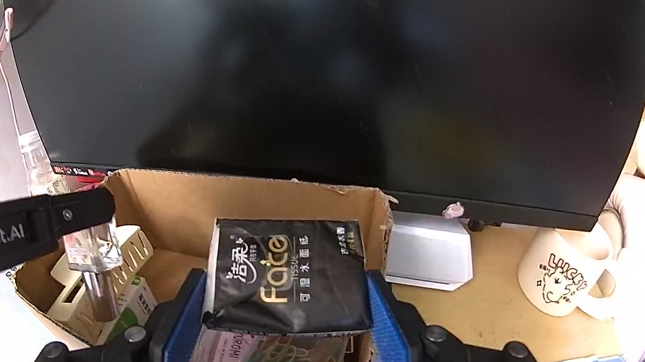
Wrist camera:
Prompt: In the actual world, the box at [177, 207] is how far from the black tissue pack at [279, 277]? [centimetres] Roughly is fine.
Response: 17 centimetres

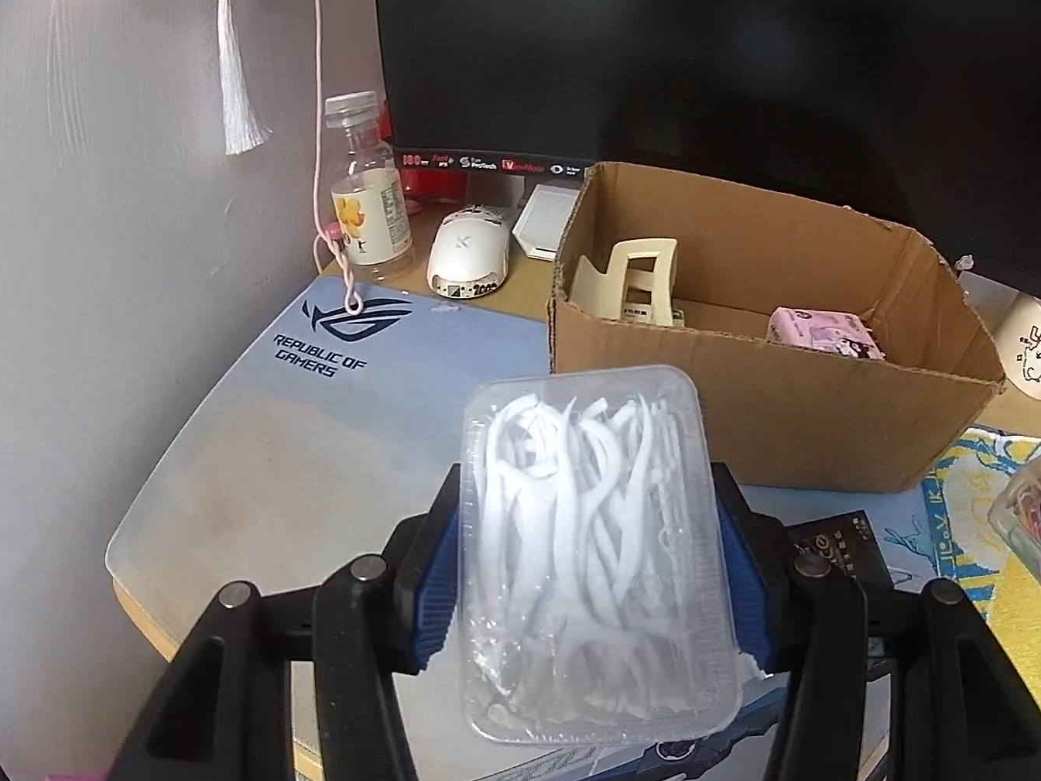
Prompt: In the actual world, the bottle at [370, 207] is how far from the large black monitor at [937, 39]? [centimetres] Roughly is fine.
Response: 40 centimetres

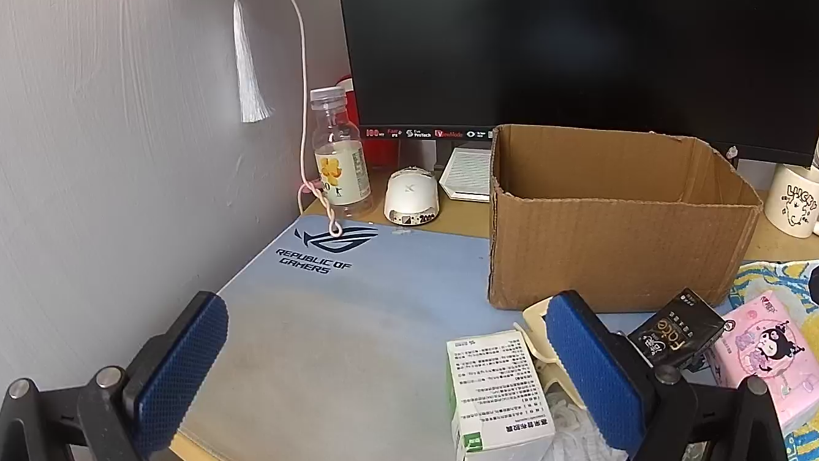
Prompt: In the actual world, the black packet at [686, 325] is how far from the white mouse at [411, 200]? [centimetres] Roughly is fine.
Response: 31 centimetres

